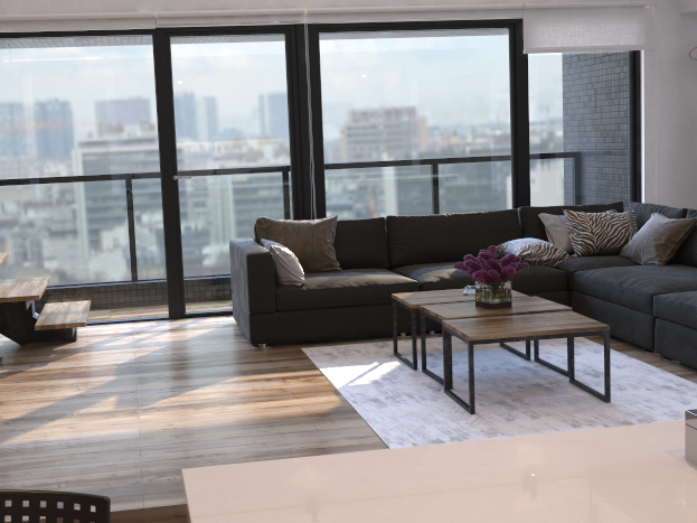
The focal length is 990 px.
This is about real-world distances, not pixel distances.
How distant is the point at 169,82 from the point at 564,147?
300 centimetres

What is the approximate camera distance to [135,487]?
11.8 feet

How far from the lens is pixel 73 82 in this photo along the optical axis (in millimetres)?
6732

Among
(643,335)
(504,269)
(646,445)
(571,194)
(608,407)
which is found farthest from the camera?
(571,194)

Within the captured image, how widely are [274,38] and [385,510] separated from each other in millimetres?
5964

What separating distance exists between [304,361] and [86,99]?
2.59 metres

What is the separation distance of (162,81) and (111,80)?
1.16 ft

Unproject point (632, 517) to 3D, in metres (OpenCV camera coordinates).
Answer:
(0.38, 0.35, 1.37)

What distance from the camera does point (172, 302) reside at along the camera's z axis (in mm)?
7039

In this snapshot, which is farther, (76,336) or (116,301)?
(116,301)

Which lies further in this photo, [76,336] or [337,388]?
[76,336]

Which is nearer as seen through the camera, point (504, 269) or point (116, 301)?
point (504, 269)

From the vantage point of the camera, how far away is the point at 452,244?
683cm

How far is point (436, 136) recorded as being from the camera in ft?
24.2

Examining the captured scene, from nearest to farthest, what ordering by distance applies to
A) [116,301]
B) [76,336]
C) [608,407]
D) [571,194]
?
[608,407], [76,336], [116,301], [571,194]

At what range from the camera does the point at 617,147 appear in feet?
25.3

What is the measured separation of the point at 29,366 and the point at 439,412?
8.39 feet

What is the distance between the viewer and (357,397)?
187 inches

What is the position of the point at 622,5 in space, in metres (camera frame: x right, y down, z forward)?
(2.02, -1.90, 7.45)

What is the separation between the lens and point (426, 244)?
6.79 metres

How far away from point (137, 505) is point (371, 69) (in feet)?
14.7

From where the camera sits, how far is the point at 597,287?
5.96 meters

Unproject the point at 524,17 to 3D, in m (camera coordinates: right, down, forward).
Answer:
(1.28, -1.78, 7.32)
